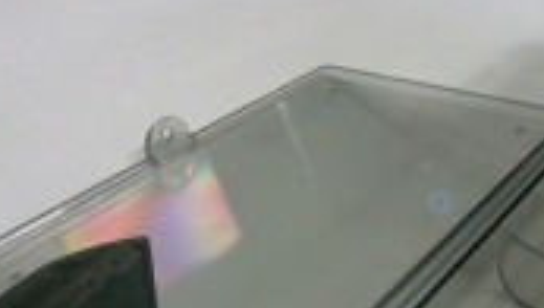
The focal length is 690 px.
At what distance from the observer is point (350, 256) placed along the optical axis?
241 mm

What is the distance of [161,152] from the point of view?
274mm

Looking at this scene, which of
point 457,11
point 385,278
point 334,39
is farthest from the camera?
point 457,11

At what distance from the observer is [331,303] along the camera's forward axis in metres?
0.224

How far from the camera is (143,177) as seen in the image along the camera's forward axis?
26.7cm

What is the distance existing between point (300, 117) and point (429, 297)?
14.3 centimetres

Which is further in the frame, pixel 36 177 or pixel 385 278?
pixel 36 177

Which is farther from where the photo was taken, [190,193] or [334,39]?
[334,39]

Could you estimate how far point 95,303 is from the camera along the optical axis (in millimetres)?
77

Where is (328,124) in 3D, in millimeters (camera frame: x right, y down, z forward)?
(25, -13, 301)

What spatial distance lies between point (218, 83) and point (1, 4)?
10.6cm

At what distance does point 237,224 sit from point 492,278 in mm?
93

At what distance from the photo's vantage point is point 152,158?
0.890 ft

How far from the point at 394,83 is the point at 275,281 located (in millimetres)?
139

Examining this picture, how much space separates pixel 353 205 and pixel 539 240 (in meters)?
0.074

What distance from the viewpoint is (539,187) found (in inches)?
8.43

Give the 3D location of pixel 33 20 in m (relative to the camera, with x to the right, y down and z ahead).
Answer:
(-0.102, -0.057, 0.342)

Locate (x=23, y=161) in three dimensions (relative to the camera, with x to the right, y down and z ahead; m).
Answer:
(-0.085, 0.004, 0.268)

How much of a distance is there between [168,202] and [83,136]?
0.156 ft

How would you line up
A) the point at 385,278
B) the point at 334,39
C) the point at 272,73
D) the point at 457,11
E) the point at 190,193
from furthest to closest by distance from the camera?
the point at 457,11 > the point at 334,39 > the point at 272,73 > the point at 190,193 > the point at 385,278

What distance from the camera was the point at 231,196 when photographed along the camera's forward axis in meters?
0.262

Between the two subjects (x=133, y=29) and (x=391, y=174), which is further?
(x=133, y=29)

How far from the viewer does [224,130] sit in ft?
0.956
